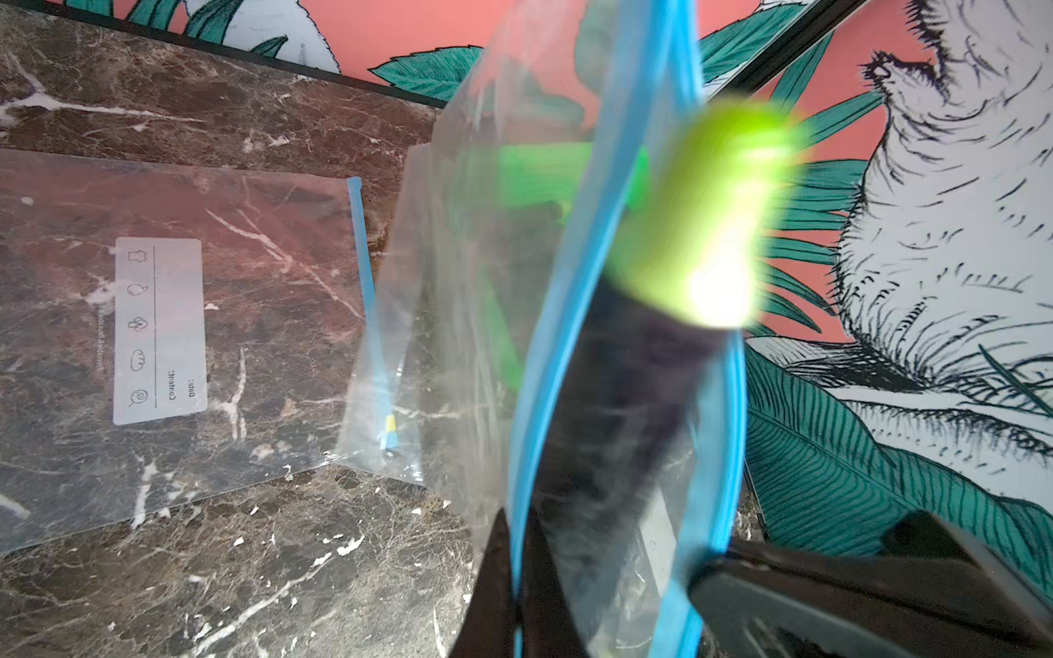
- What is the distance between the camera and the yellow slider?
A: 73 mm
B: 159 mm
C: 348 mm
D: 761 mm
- C
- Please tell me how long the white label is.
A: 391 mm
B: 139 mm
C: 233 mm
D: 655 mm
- B
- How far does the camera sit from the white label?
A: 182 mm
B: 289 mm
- B
